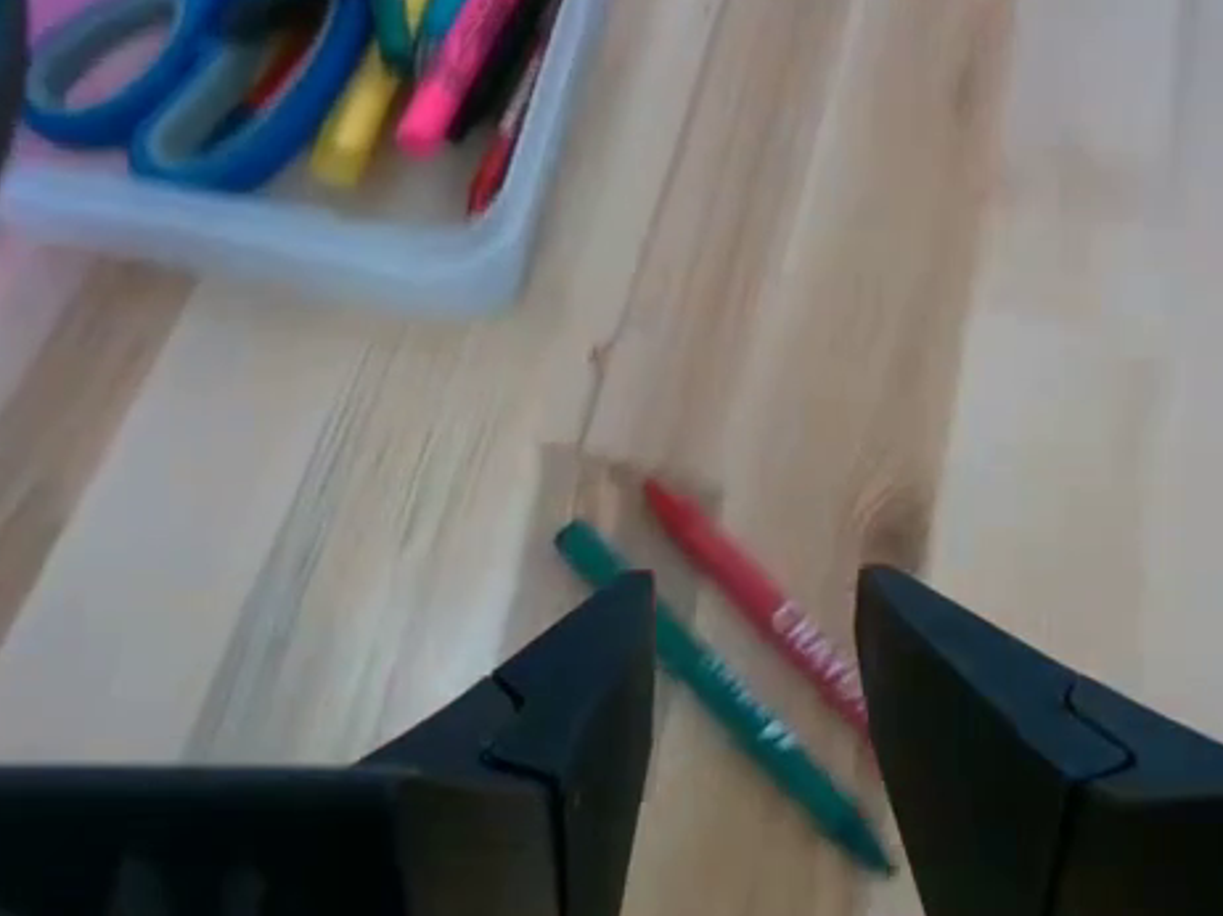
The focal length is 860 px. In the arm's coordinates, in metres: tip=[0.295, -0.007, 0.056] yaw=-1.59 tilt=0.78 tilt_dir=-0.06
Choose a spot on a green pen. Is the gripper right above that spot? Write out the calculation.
Green pen: pixel (718, 692)
Spot straight below the gripper: (723, 695)
Offset right in the picture ≈ -0.001 m
Offset up in the picture ≈ 0.000 m
Picture right, in the arm's axes = (cos(yaw), sin(yaw)) = (cos(-1.59), sin(-1.59)) = (-0.019, -1.000)
Picture up, in the arm's axes = (-sin(yaw), cos(yaw)) = (1.000, -0.019)
Move = offset right × picture right + offset up × picture up = -0.001 × (-0.019, -1.000) + 0.000 × (1.000, -0.019) = (0.000, 0.001) m
Target = tip + move = (0.295, -0.007) + (0.000, 0.001) = (0.295, -0.006) m
Distance to move = √(0.000² + 0.001²) = 0.001 m
Lined up (within 0.02 m)? 0.001 < 0.02, so yes
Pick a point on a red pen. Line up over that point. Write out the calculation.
Red pen: pixel (753, 612)
Spot straight below the gripper: (723, 695)
Offset right in the picture ≈ 0.007 m
Offset up in the picture ≈ 0.016 m
Picture right, in the arm's axes = (cos(yaw), sin(yaw)) = (cos(-1.59), sin(-1.59)) = (-0.019, -1.000)
Picture up, in the arm's axes = (-sin(yaw), cos(yaw)) = (1.000, -0.019)
Move = offset right × picture right + offset up × picture up = 0.007 × (-0.019, -1.000) + 0.016 × (1.000, -0.019) = (0.016, -0.007) m
Target = tip + move = (0.295, -0.007) + (0.016, -0.007) = (0.311, -0.014) m
Distance to move = √(0.016² + (-0.007)²) = 0.017 m
Lined up to begin with (within 0.02 m)? 0.017 < 0.02, so yes
